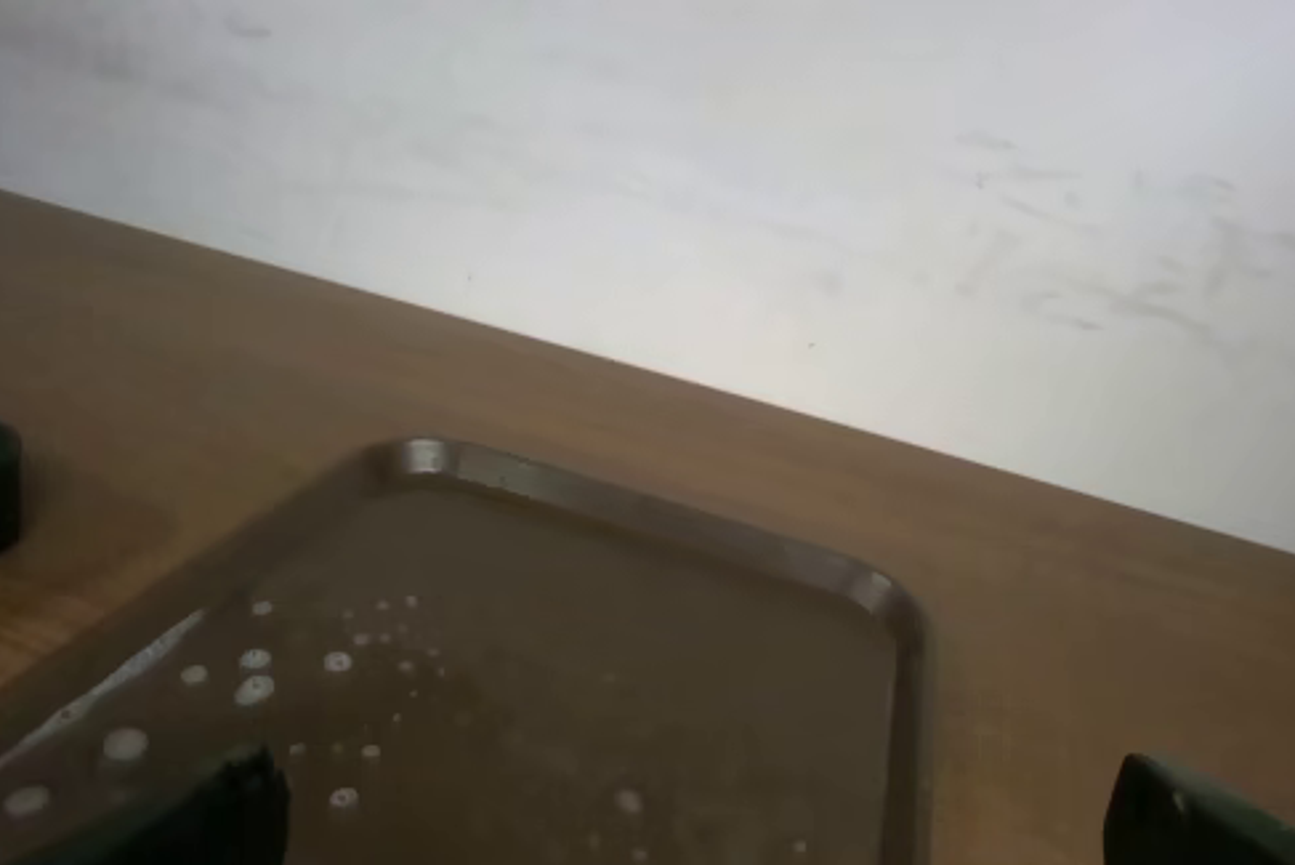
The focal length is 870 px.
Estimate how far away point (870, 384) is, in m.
0.617
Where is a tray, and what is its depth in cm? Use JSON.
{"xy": [578, 690], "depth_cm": 34.6}
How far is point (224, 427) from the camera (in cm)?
47.3
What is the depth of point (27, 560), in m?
0.355
